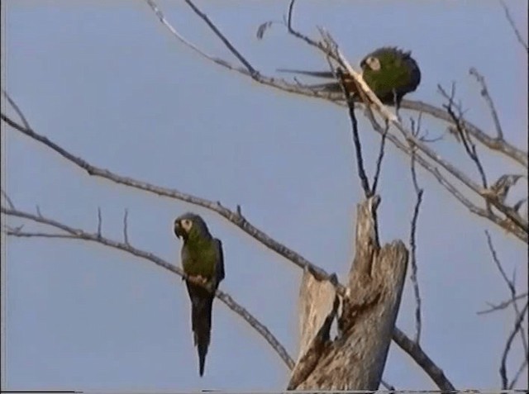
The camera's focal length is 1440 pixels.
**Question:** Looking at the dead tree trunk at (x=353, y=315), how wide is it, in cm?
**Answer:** Probably around 23.8 centimeters.

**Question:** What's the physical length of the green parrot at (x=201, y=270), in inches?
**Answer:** Around 17.1 inches, longest side.

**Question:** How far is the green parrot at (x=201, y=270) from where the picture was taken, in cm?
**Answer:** 387.3 centimeters from the camera.

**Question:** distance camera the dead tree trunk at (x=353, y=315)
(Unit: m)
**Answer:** Roughly 3.456 meters from the viewpoint.

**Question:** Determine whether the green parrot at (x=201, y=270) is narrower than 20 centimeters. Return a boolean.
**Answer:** true

